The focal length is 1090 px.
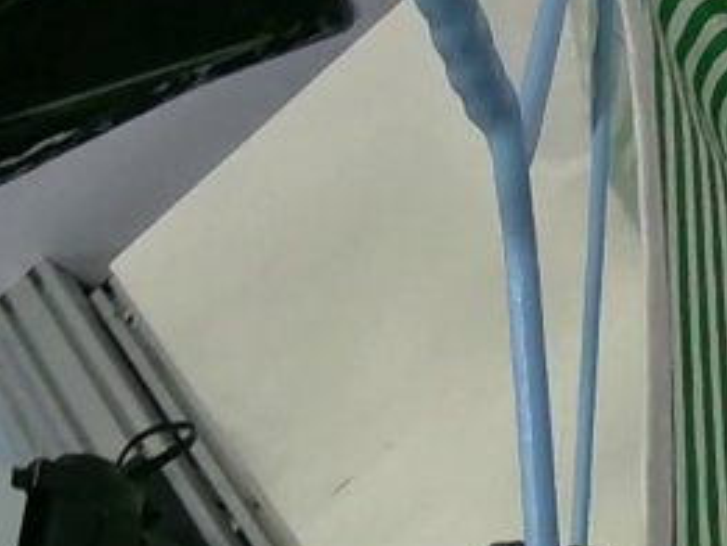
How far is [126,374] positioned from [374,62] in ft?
0.923

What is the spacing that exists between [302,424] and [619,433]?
207 millimetres

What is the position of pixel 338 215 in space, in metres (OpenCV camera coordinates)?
(-0.015, -0.037, 0.767)

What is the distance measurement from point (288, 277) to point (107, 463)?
0.681ft

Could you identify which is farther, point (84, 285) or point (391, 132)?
point (84, 285)

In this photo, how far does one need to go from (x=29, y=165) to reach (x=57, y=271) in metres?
0.690

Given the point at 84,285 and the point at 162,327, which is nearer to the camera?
the point at 162,327

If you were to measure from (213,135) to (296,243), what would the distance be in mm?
159

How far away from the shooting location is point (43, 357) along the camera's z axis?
0.825 metres

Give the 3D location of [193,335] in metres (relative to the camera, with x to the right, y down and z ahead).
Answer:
(-0.113, 0.044, 0.776)

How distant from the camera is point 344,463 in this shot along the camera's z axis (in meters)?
0.669

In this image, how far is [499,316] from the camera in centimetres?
66.7

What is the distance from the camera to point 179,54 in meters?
0.195

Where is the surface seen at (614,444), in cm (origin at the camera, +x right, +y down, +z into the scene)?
(14.0, 9.5, 59.6)

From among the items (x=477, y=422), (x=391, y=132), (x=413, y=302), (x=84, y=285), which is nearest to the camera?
(x=477, y=422)

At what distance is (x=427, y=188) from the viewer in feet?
2.437

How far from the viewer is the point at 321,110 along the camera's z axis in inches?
32.38

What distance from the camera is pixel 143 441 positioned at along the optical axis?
73.7 centimetres

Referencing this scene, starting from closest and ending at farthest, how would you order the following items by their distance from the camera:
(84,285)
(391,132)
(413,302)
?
(413,302) → (391,132) → (84,285)

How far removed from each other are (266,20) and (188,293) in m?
0.615

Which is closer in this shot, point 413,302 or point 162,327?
point 413,302

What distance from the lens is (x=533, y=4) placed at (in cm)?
74.3

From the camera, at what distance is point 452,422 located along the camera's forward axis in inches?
25.47
